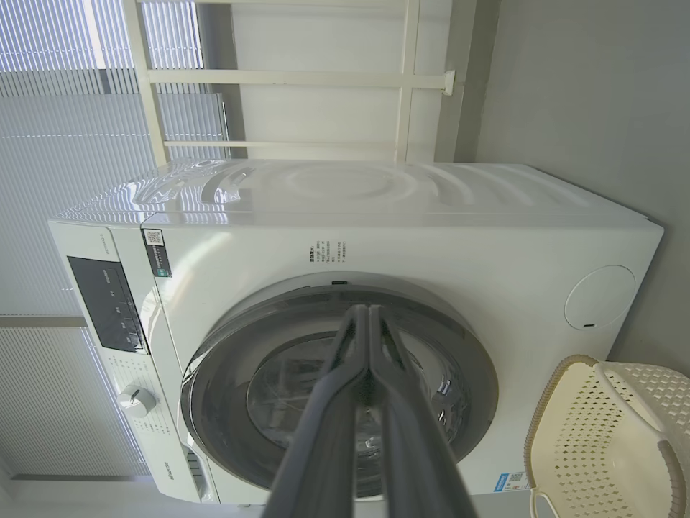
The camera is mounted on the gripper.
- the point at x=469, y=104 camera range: 40.4 inches
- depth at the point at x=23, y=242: 45.3 inches
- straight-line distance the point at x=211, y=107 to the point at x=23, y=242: 30.4 inches
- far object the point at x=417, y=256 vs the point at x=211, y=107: The point at x=211, y=107
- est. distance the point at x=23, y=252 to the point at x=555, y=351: 60.1 inches
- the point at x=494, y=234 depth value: 16.1 inches
